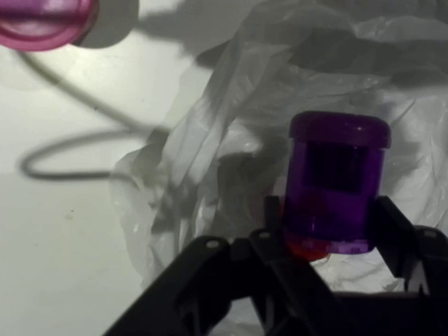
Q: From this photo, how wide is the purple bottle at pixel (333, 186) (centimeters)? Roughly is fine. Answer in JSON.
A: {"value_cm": 4}
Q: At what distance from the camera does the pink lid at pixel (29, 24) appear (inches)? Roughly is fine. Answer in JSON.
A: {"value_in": 5}
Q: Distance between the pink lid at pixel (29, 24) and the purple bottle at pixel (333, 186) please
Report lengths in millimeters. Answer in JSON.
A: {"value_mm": 137}
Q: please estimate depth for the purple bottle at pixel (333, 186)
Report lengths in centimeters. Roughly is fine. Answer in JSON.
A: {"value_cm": 14}
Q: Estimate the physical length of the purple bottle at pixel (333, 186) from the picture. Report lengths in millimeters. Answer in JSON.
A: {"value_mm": 58}
